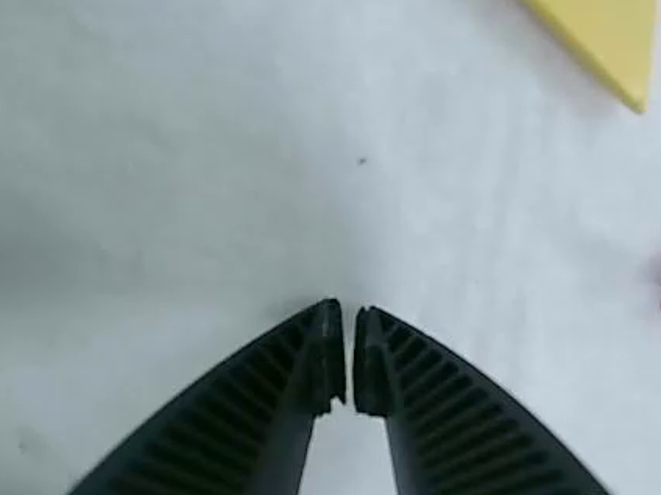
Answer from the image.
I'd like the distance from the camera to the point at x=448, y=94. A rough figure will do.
about 11 centimeters
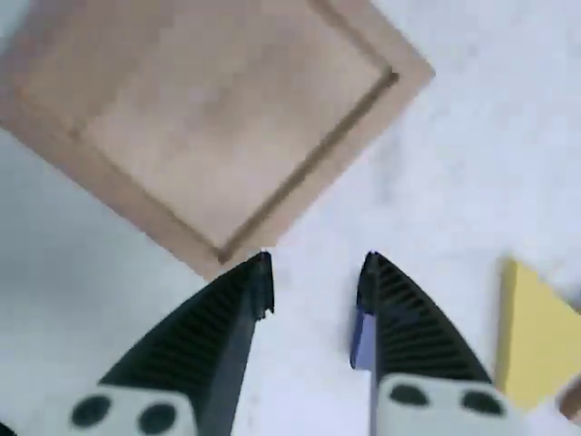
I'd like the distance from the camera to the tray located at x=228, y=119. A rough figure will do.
about 16 centimeters
